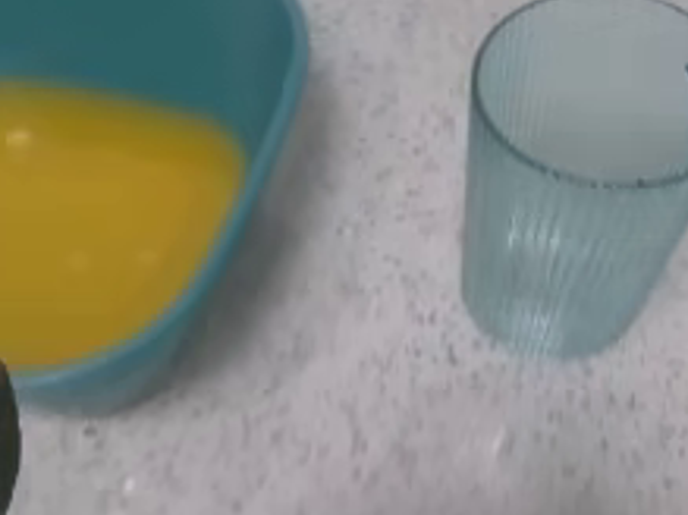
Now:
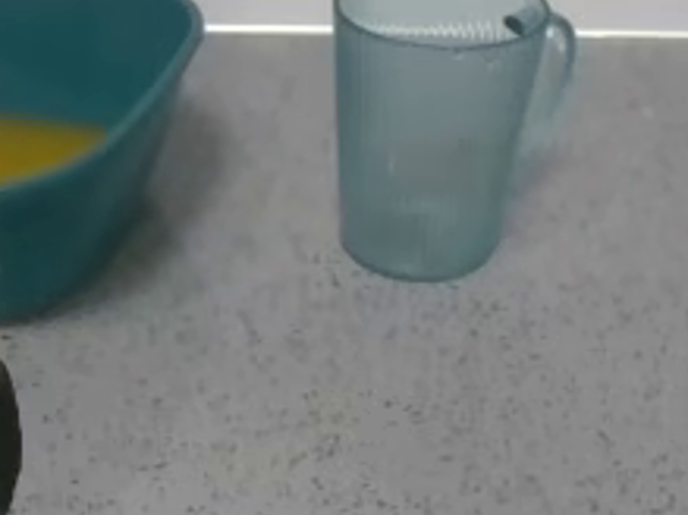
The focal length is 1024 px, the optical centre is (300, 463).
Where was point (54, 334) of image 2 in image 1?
[141, 429]
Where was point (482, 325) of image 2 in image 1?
[615, 432]
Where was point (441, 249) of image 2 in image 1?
[577, 338]
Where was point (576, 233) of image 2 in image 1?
out of view
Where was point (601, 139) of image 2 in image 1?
out of view
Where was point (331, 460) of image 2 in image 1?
out of view
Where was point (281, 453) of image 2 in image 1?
out of view
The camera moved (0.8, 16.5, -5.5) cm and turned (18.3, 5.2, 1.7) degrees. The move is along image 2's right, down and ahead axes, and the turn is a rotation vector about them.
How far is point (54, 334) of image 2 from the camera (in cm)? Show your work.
Match in image 1: (141, 429)
Lens distortion: small
Without the rotation = (141, 429) rotated by (-18.3, -5.2, -1.7) degrees = (38, 774)
Disparity in y = 774 - 334 = 440 px
Pixels from centre = 774 - 463 = 311 px
Depth = (focal length · move down - pixels from centre · move ahead) / disparity = (1024 · 16.5 - 311 · (-5.5)) / 440 = (16896 - (-1710.5)) / 440 = 18606.5 / 440 = 42.3 cm
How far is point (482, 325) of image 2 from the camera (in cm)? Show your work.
Match in image 1: (615, 432)
Lens distortion: small
Without the rotation = (615, 432) rotated by (-18.3, -5.2, -1.7) degrees = (530, 756)
Disparity in y = 756 - 325 = 431 px
Pixels from centre = 756 - 463 = 293 px
Depth = (focal length · move down - pixels from centre · move ahead) / disparity = (1024 · 16.5 - 293 · (-5.5)) / 431 = (16896 - (-1611.5)) / 431 = 18507.5 / 431 = 42.9 cm
